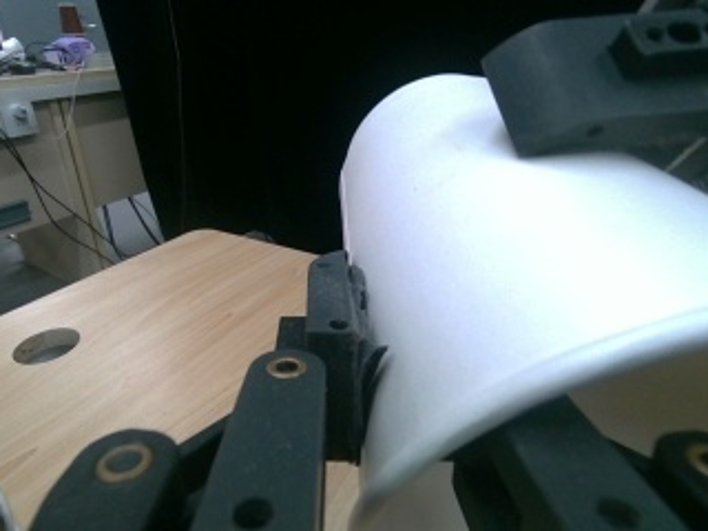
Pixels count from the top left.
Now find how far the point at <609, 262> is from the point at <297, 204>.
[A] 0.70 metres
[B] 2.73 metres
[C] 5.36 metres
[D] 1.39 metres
D
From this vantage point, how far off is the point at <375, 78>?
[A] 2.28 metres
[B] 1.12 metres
B
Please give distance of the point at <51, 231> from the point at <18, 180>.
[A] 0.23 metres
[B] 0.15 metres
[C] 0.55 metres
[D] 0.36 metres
D
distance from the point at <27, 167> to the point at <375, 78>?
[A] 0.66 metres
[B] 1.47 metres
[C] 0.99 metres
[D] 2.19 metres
C
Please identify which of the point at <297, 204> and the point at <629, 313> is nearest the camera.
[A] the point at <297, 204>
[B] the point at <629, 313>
B
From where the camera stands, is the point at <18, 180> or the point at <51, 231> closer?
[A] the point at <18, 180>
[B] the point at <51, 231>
A
